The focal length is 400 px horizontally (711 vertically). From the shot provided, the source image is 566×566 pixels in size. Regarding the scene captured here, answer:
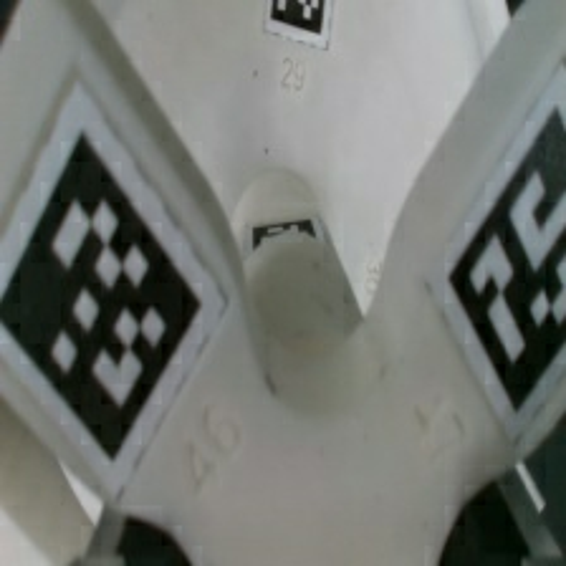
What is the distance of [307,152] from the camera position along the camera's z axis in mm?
163

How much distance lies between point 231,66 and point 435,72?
0.081m

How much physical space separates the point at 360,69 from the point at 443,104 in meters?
0.036

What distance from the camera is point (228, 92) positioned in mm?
157

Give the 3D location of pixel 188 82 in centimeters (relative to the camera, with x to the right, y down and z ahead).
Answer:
(-3.8, -4.3, 15.5)

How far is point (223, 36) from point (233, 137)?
0.86 inches

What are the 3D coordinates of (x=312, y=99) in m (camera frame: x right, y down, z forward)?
(0.010, -0.040, 0.159)

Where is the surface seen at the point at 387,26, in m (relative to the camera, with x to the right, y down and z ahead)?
(0.039, -0.055, 0.155)

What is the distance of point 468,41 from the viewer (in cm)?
15.8

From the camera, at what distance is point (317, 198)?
6.53 inches

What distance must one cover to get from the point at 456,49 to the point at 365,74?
0.036 m

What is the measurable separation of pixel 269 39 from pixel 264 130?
0.020m

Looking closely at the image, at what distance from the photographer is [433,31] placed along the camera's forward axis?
15.7 centimetres

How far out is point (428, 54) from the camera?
158 millimetres

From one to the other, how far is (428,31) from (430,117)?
1.9 cm

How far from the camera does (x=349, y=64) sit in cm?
15.8

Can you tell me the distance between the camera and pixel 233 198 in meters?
0.165

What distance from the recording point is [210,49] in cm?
15.3
